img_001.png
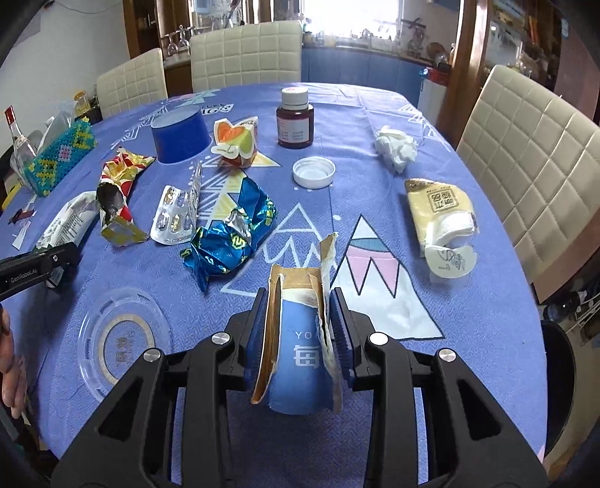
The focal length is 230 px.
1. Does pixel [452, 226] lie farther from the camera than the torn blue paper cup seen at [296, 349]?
yes
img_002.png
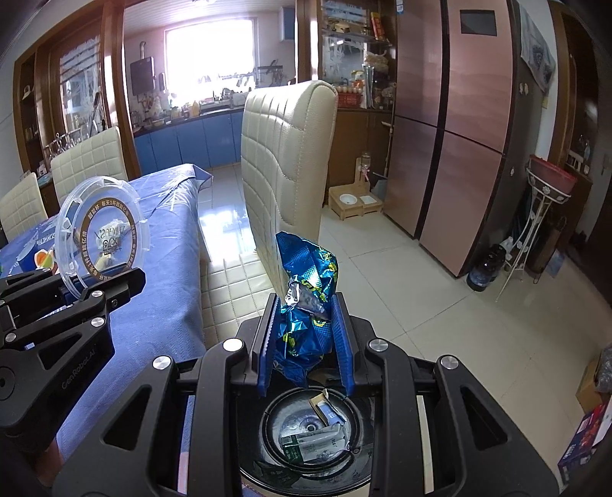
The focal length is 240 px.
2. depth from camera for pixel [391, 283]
~124.6 centimeters
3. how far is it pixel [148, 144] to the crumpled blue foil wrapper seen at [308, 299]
~336.5 centimeters
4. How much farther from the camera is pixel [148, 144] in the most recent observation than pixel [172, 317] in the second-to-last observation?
227.1 centimeters
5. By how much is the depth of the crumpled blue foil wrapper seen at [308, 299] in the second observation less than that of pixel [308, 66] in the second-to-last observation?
219.9 centimeters
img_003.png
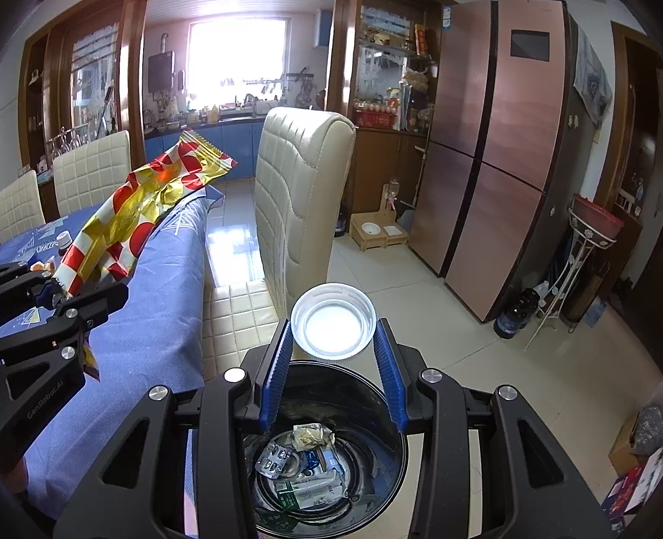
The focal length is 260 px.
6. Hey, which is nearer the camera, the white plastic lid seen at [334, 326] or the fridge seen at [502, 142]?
the white plastic lid
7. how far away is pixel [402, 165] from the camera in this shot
~179.0 centimeters
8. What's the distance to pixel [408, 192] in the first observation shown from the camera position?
~18.3 centimeters
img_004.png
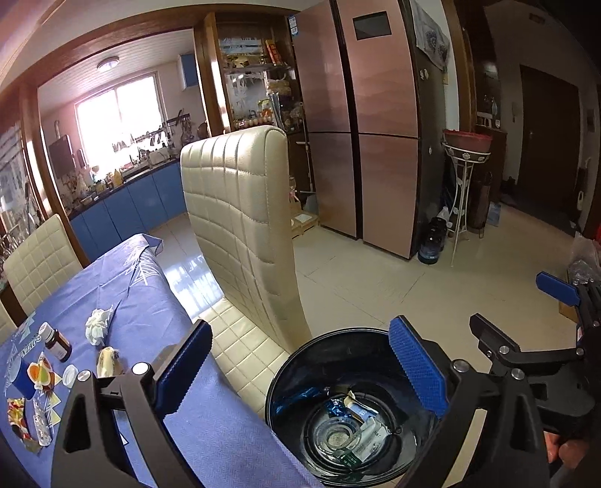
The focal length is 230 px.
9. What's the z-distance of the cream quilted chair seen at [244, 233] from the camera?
~36.7 centimeters
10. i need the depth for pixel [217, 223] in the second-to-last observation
~209.5 centimeters
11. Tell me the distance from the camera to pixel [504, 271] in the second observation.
~124.6 centimeters
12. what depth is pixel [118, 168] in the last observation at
~234.3 centimeters
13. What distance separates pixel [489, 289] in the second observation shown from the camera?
~113.8 centimeters
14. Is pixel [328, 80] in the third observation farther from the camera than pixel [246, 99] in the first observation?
yes
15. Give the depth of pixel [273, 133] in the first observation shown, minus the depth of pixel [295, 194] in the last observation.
-168.6 centimeters
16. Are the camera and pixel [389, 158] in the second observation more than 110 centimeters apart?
yes
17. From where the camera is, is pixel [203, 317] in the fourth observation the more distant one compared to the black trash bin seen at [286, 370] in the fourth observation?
yes
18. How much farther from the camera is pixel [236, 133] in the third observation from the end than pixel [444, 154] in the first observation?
255.9 centimeters
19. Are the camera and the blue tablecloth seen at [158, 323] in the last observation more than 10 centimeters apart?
yes
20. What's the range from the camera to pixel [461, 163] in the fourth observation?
~116.9 centimeters
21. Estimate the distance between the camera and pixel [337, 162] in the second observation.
~176.6 centimeters
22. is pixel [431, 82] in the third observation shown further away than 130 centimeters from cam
yes
